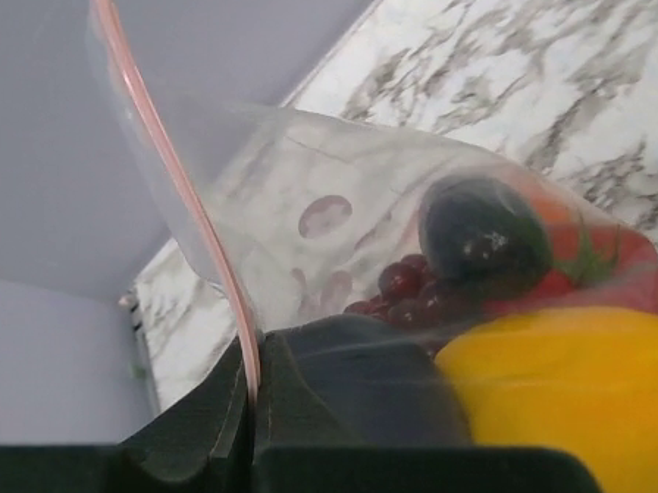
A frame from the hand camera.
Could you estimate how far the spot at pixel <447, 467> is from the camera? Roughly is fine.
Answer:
It's about 3 cm away.
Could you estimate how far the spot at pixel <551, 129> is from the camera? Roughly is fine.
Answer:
It's about 41 cm away.
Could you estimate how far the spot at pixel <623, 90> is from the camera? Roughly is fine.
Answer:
It's about 39 cm away.
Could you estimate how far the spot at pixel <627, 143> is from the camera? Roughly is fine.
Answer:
It's about 38 cm away.
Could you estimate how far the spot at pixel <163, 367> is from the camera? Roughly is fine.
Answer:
It's about 64 cm away.
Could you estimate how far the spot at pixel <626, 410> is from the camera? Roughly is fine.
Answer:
It's about 16 cm away.
